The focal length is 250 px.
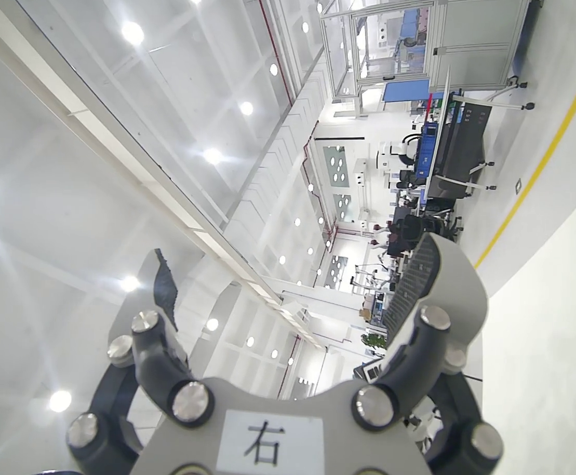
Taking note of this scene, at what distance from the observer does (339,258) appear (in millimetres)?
6991

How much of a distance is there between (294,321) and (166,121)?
4831 millimetres

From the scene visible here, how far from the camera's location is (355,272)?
6634mm

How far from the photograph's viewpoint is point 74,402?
8.865 feet

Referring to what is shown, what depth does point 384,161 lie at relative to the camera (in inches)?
176.88

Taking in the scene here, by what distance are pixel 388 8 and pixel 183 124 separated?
2853 mm

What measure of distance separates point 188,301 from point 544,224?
4017 millimetres

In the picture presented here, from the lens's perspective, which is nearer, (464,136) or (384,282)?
(464,136)

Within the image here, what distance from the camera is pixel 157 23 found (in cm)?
291.0

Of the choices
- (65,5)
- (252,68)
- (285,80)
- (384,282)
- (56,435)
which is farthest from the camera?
(384,282)

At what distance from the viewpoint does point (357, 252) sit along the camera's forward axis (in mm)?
6895

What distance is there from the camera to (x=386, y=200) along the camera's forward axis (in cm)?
662.5

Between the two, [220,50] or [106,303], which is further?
[220,50]

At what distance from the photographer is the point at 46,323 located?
2418 mm

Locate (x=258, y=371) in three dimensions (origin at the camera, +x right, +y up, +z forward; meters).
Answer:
(-0.611, -3.089, 5.713)

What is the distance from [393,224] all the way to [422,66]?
2.86 metres

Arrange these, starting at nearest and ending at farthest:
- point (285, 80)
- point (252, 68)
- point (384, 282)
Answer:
point (252, 68), point (285, 80), point (384, 282)

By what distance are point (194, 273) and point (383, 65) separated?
3836 millimetres

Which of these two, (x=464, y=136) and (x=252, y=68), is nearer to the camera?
(x=464, y=136)

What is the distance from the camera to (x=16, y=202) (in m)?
2.10

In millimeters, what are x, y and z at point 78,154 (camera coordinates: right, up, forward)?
(-2289, 913, 2505)

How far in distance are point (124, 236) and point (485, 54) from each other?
14.910 ft

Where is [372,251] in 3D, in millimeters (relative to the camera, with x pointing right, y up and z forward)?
(2329, -342, 6737)
